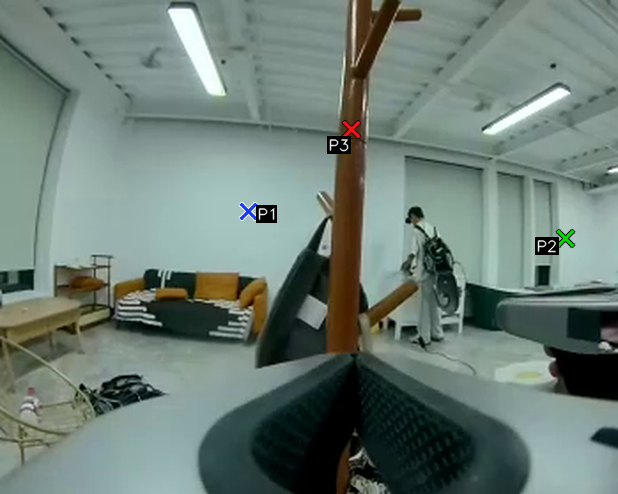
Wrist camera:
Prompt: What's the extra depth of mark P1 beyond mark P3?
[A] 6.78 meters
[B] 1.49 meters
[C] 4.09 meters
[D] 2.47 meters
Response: [C]

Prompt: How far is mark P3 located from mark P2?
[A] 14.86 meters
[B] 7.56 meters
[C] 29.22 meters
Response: [B]

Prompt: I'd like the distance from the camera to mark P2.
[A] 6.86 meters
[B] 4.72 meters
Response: [B]

